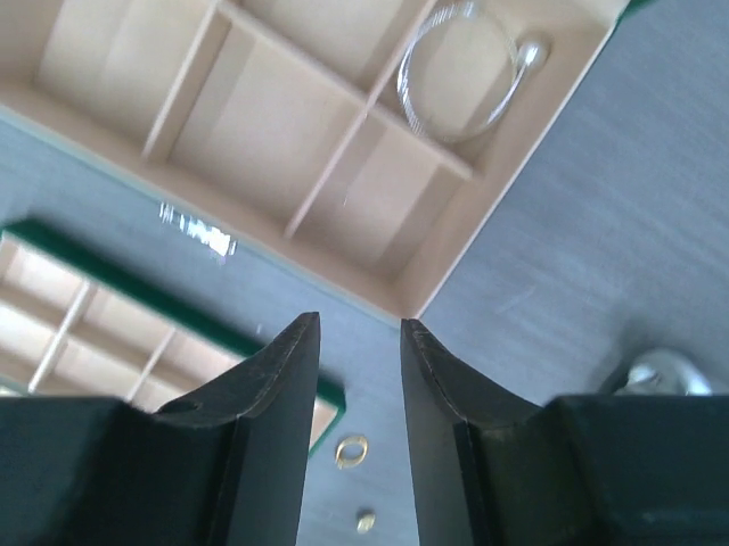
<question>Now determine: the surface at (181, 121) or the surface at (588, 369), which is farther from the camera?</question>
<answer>the surface at (588, 369)</answer>
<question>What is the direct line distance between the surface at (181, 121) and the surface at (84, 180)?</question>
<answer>0.066 metres</answer>
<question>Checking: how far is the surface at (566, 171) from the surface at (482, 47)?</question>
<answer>0.089 metres</answer>
